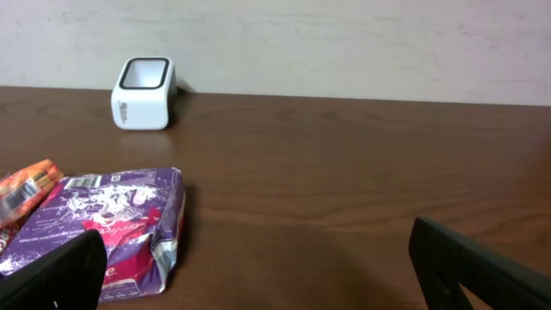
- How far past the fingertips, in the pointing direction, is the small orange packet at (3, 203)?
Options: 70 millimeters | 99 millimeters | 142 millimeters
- 142 millimeters
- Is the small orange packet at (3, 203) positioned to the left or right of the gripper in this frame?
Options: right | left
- left
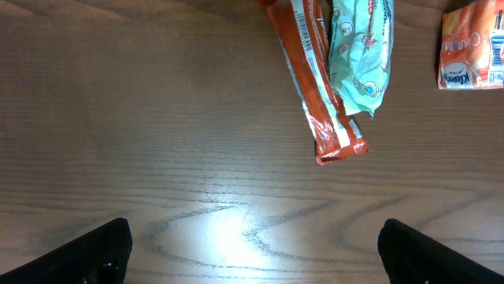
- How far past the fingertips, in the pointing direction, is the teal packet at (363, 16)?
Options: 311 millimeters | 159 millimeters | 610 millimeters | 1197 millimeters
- 159 millimeters
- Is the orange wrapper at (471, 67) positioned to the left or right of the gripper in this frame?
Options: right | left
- right
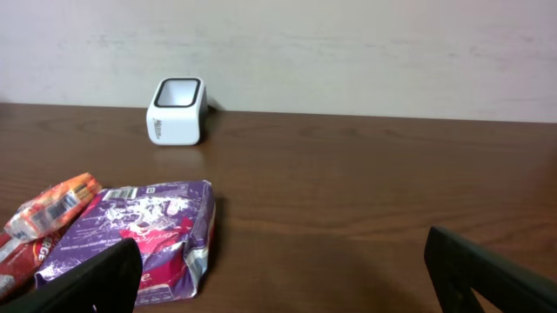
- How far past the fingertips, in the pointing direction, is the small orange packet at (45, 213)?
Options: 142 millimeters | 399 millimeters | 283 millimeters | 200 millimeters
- 142 millimeters
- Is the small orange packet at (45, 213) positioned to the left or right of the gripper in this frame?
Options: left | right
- left
